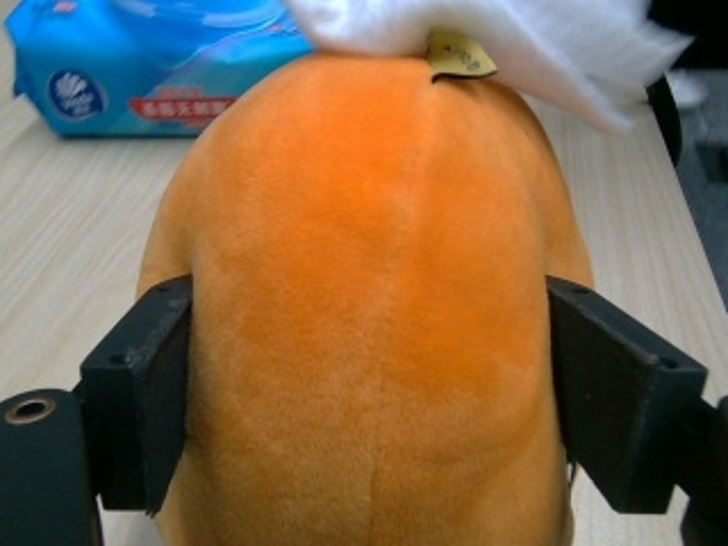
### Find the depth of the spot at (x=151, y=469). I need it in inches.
2.6 inches.

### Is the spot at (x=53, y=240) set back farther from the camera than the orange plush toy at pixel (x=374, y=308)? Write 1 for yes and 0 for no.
1

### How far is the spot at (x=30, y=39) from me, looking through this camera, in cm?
Approximately 24.0 centimetres.

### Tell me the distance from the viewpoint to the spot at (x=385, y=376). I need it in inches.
The spot at (x=385, y=376) sits about 2.7 inches away.

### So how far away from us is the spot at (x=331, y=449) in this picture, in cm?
Depth: 6.7 centimetres.

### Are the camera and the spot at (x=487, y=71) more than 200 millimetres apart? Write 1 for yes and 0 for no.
0

